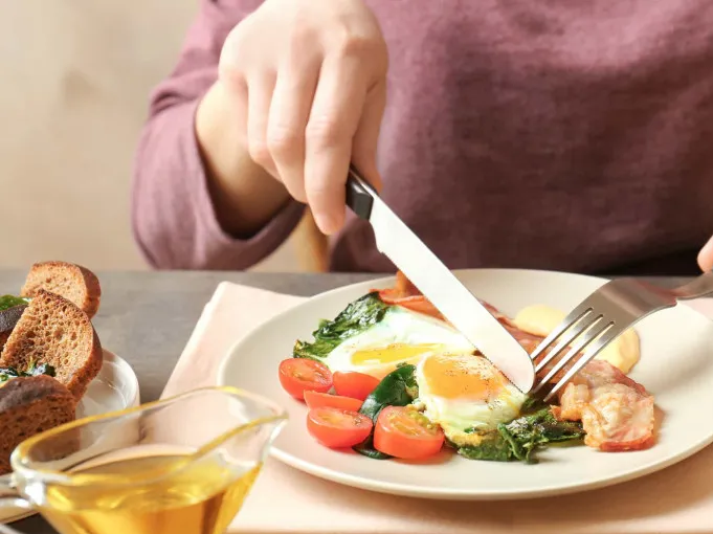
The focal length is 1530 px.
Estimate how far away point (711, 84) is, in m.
1.012
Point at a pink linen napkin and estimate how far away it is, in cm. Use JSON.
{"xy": [593, 513], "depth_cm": 64.9}
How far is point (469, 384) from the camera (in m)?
0.705
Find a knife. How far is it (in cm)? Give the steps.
Position in the image: (440, 283)
Opposite edges: (346, 182), (532, 385)
Size in the image = sqrt((532 - 346)^2 + (385 - 182)^2) = 275 px
Real size: about 13.6 cm
Depth = focal length * real size / size in the image = 1530 * 13.6 / 275 = 75.7 cm
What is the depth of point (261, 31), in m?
0.808
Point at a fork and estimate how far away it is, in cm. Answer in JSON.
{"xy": [622, 316], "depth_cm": 73.8}
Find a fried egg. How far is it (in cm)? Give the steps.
Position in the image: (396, 343)
Opposite edges: (325, 359), (457, 331)
Size in the image = sqrt((457 - 325)^2 + (359 - 331)^2) = 135 px
Real size: about 6.8 cm
Depth = focal length * real size / size in the image = 1530 * 6.8 / 135 = 77.1 cm
